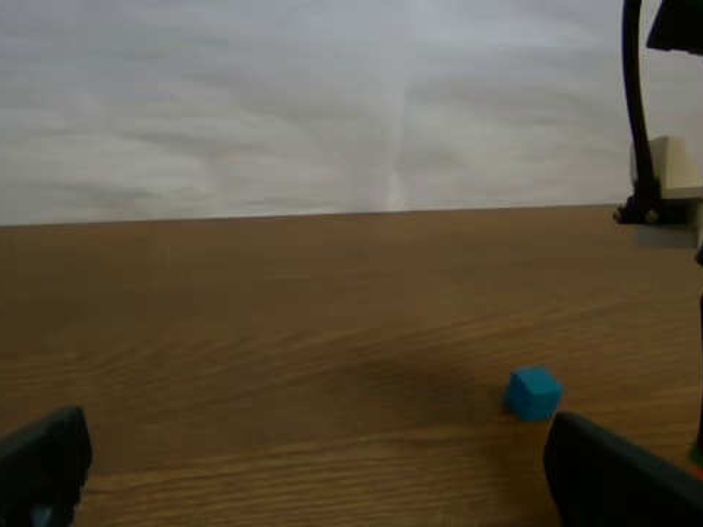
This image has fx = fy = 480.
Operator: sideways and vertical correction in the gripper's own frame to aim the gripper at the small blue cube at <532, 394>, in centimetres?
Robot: 14.3 cm right; 15.7 cm down
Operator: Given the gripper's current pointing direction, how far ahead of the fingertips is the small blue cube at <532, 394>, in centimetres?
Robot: 19.7 cm
